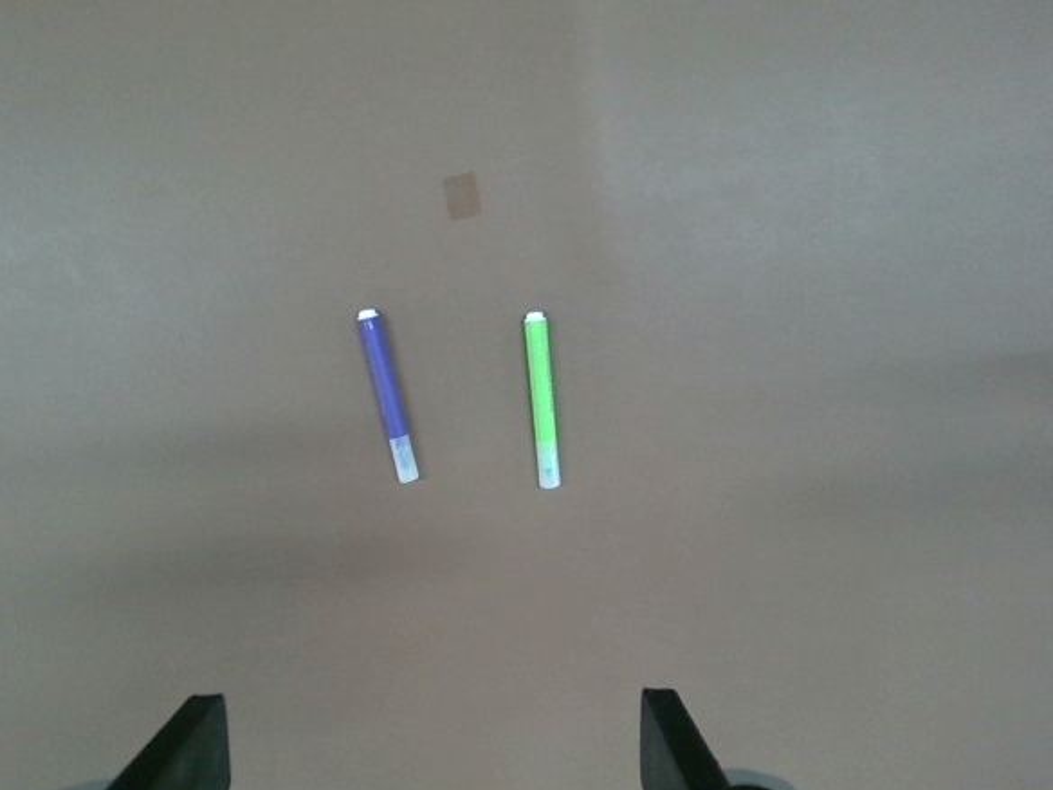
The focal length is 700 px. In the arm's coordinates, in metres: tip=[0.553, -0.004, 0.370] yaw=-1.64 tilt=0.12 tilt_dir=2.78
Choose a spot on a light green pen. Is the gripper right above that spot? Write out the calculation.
Light green pen: pixel (534, 323)
Going straight down, the gripper lands at: (485, 420)
Offset right in the picture ≈ 0.038 m
Offset up in the picture ≈ 0.073 m
Picture right, in the arm's axes = (cos(yaw), sin(yaw)) = (cos(-1.64), sin(-1.64)) = (-0.069, -0.998)
Picture up, in the arm's axes = (-sin(yaw), cos(yaw)) = (0.998, -0.069)
Move = offset right · picture right + offset up · picture up = 0.038 · (-0.069, -0.998) + 0.073 · (0.998, -0.069) = (0.070, -0.043) m
New position = tip + move = (0.553, -0.004) + (0.070, -0.043) = (0.623, -0.047) m
Length of the move = √(0.070² + (-0.043)²) = 0.082 m
Lined up (within 0.02 m)? 0.082 ≥ 0.02, so no
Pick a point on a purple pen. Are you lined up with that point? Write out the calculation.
Purple pen: pixel (370, 320)
Going straight down, the gripper lands at: (485, 420)
Offset right in the picture ≈ -0.083 m
Offset up in the picture ≈ 0.078 m
Picture right, in the arm's axes = (cos(yaw), sin(yaw)) = (cos(-1.64), sin(-1.64)) = (-0.069, -0.998)
Picture up, in the arm's axes = (-sin(yaw), cos(yaw)) = (0.998, -0.069)
Move = offset right · picture right + offset up · picture up = -0.083 · (-0.069, -0.998) + 0.078 · (0.998, -0.069) = (0.084, 0.077) m
New position = tip + move = (0.553, -0.004) + (0.084, 0.077) = (0.637, 0.073) m
Length of the move = √(0.084² + 0.077²) = 0.114 m
Lined up (within 0.02 m)? 0.114 ≥ 0.02, so no
